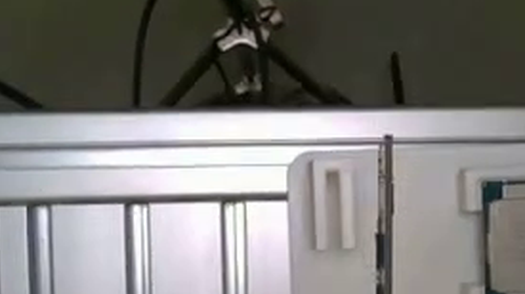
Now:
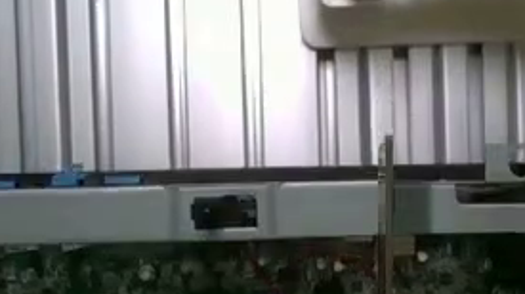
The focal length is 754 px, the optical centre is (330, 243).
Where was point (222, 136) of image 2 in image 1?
out of view
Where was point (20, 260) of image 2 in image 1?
out of view
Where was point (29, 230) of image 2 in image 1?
out of view
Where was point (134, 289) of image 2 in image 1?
out of view
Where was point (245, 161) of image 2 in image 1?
out of view
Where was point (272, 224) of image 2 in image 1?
out of view
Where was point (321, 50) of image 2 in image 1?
out of view
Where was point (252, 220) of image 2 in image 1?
out of view
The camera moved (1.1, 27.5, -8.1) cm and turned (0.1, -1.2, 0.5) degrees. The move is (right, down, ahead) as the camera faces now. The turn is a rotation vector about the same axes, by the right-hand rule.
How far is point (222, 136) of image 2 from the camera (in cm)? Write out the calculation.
In image 1: out of view, so can't triangulate
Depth by eye ≈ 39.4 cm
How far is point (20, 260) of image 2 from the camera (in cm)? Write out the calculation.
In image 1: out of view, so can't triangulate
Depth by eye ≈ 37.9 cm
